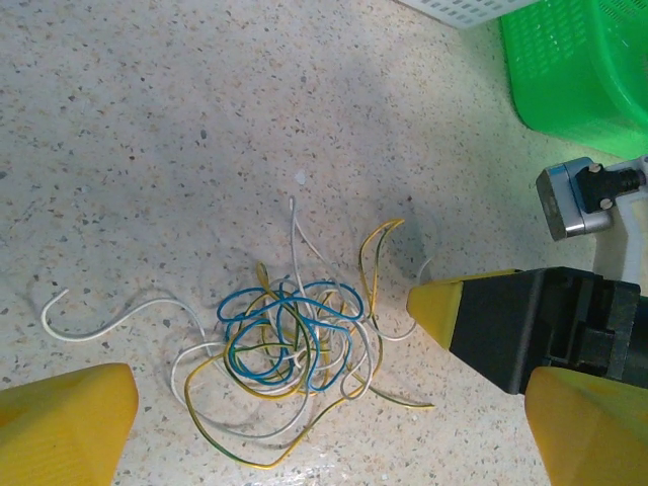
The white perforated plastic basket at 462,14 is the target. How far do I shift sideways and vertically to align in centimetres? Just the number. Count right and up as positive. -> [+11.1, +9.5]
How far must I push the gripper forward so the fingertips line up with the white perforated plastic basket at 462,14 in centimetres? Just the number. -> 32.0
